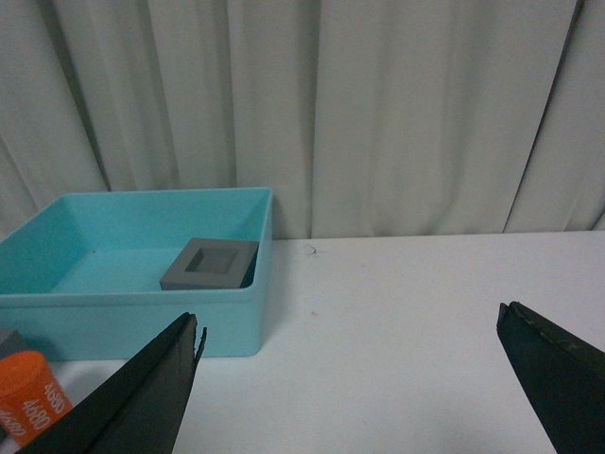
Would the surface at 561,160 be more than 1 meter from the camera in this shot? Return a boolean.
false
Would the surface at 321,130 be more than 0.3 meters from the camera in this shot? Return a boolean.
true
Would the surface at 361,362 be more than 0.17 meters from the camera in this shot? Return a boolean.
true
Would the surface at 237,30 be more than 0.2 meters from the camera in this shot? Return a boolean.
true
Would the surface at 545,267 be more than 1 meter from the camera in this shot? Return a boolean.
false
